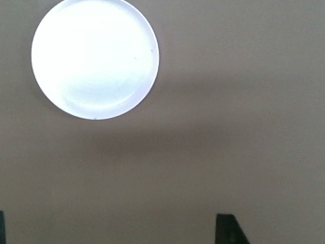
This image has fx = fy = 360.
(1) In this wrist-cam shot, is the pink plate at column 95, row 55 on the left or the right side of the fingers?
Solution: left
